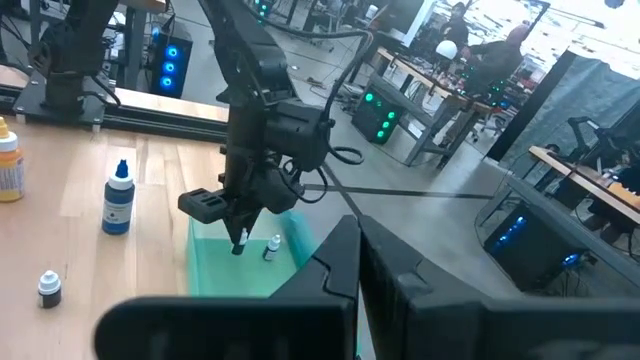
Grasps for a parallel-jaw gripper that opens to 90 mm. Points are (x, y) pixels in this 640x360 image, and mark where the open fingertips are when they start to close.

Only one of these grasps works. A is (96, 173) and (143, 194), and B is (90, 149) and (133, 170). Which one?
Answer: A

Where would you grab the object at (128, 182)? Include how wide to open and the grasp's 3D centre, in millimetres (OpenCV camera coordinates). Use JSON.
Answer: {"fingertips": [[94, 184], [145, 182]], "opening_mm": 58, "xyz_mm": [-258, 7, 420]}

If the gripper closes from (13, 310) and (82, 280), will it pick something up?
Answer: Yes

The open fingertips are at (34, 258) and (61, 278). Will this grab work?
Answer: No

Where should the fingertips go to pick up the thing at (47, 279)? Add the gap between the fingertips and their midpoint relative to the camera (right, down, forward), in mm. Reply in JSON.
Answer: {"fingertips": [[36, 283], [65, 303]], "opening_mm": 41, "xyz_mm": [-288, 124, 346]}

